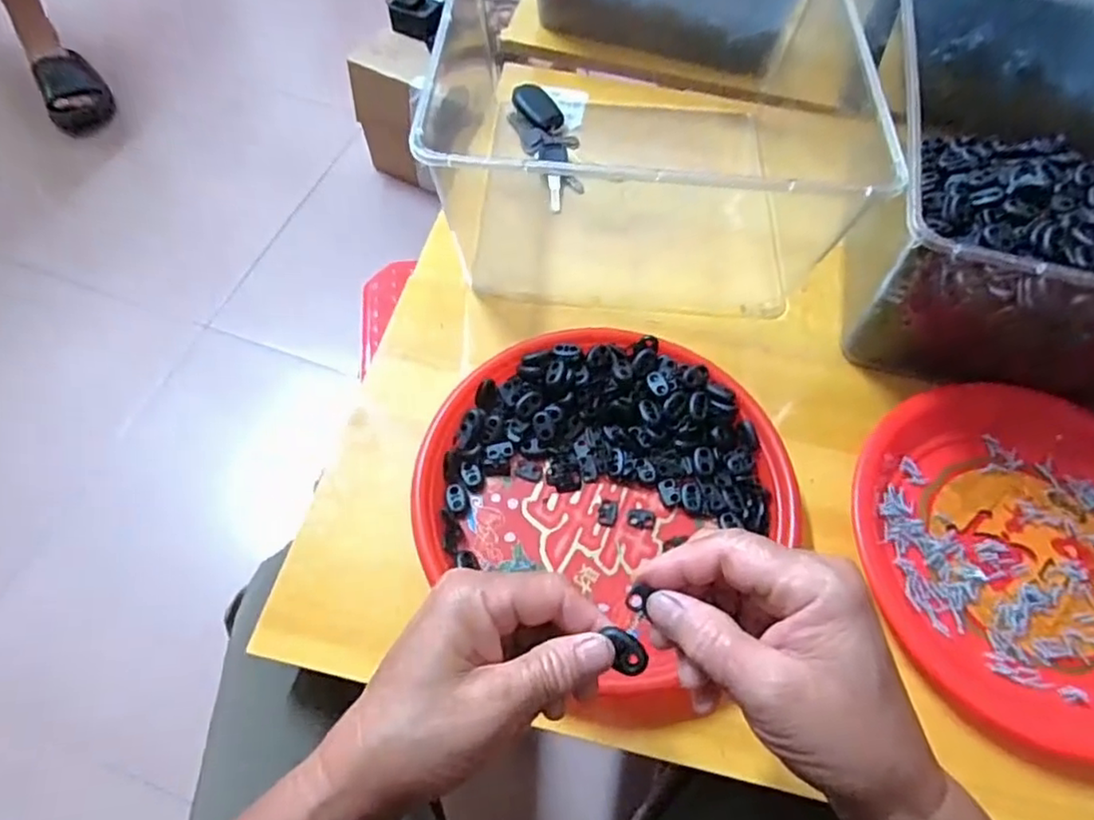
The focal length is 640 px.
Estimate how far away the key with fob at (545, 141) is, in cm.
58.7
